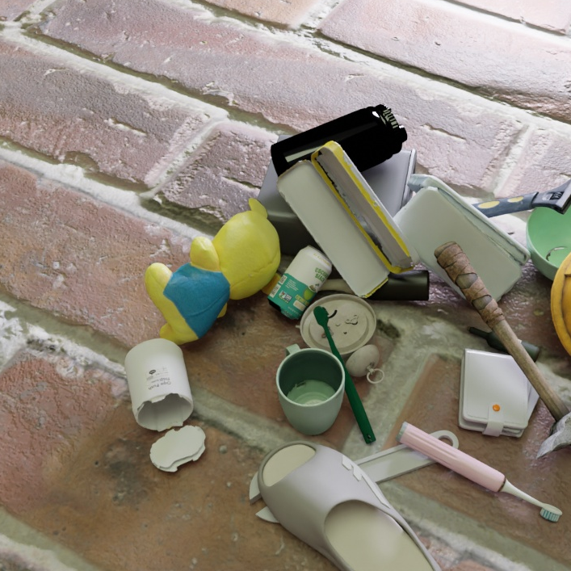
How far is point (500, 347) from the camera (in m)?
1.03
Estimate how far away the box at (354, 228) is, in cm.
101.8
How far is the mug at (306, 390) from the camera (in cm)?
95.3
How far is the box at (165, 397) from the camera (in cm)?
94.9
